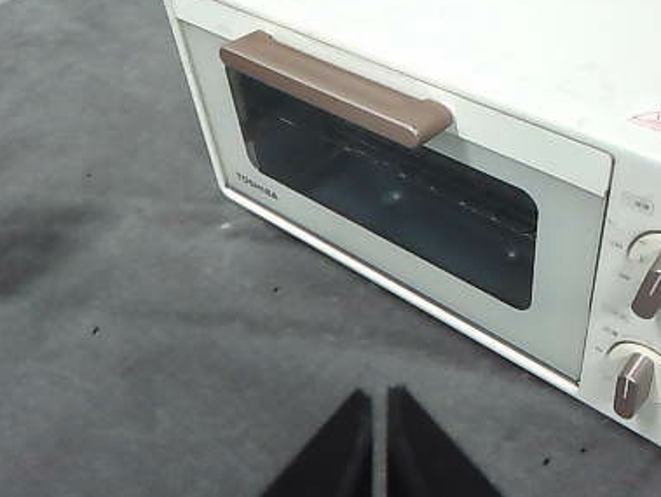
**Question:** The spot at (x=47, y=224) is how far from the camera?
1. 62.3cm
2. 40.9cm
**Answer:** 1

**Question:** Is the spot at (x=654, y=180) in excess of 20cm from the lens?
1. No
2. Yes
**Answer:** 2

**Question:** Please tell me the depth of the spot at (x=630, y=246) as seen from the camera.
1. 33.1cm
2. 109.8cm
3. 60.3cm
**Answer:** 1

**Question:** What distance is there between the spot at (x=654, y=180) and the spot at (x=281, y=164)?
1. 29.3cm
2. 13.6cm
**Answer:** 1

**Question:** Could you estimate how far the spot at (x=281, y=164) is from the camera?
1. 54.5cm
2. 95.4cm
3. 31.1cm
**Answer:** 1

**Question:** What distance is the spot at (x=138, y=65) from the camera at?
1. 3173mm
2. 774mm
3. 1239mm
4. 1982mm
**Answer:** 2

